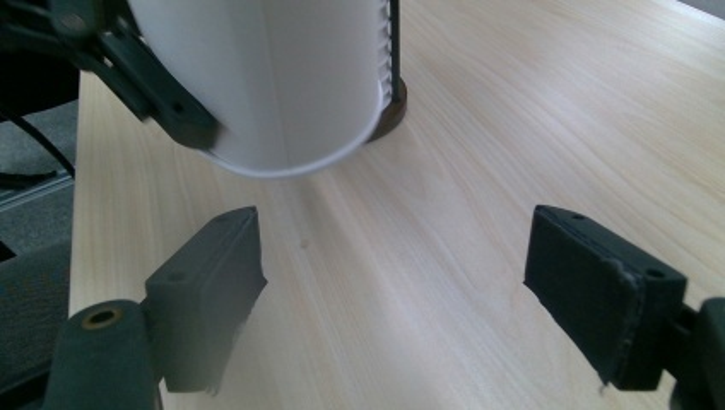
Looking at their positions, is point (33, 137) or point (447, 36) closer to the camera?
point (447, 36)

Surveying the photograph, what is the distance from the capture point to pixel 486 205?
0.25 m

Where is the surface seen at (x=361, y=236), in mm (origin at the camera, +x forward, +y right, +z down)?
(249, 0, 22)

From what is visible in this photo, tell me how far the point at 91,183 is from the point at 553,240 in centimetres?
34.5

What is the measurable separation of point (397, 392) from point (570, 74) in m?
0.30

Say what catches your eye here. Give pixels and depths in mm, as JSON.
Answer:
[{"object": "held cup", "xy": [282, 76], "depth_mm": 105}]

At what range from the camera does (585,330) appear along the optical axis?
0.256 ft

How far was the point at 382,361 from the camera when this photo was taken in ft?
0.66

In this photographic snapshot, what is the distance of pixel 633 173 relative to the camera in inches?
10.22

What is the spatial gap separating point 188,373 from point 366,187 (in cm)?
21.4

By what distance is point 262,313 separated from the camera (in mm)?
223

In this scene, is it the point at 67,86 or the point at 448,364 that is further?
the point at 67,86

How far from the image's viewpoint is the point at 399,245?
24.3 cm

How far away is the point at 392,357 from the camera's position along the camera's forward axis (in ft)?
0.66

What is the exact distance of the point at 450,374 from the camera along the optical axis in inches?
7.62

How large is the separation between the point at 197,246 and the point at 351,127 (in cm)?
7.3

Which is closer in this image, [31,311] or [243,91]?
[243,91]

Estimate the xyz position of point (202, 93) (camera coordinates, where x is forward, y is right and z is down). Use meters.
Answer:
(0.111, -0.048, -0.034)
